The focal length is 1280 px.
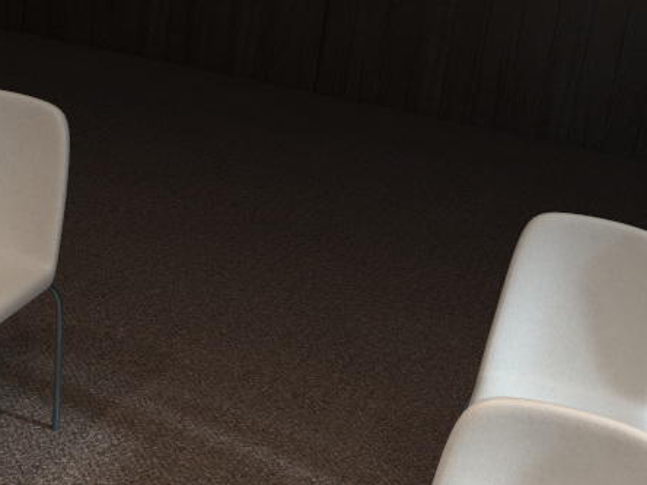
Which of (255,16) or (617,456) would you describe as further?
(255,16)

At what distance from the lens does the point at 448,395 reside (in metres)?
4.19

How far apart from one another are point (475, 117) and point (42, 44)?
2965 millimetres

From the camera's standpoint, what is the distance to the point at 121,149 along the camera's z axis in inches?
253

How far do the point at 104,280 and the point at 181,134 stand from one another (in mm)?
2304

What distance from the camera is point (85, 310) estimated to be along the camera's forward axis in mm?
4408

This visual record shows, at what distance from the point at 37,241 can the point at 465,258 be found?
2563 millimetres

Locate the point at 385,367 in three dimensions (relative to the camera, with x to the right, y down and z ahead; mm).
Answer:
(209, 419, 4323)

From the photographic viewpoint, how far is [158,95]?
7.71 meters

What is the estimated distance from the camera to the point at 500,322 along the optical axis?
10.3 feet

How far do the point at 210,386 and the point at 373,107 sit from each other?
15.1 ft

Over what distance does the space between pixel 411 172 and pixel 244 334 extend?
8.69ft

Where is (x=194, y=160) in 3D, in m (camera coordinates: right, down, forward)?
(-0.65, -0.41, 6.43)

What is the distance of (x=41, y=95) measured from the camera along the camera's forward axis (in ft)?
23.8

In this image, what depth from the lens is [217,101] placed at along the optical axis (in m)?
7.81

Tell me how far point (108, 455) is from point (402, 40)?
5220 mm

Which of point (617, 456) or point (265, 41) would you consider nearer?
point (617, 456)

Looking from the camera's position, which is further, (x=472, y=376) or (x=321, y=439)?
(x=472, y=376)

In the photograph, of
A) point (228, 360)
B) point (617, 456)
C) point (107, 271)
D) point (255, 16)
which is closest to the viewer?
point (617, 456)

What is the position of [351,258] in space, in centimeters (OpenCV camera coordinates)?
(12, 6, 535)

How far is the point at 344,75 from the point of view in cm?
840

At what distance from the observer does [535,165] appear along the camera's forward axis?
294 inches

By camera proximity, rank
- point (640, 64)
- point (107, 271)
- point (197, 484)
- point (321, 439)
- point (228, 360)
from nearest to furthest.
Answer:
point (197, 484), point (321, 439), point (228, 360), point (107, 271), point (640, 64)
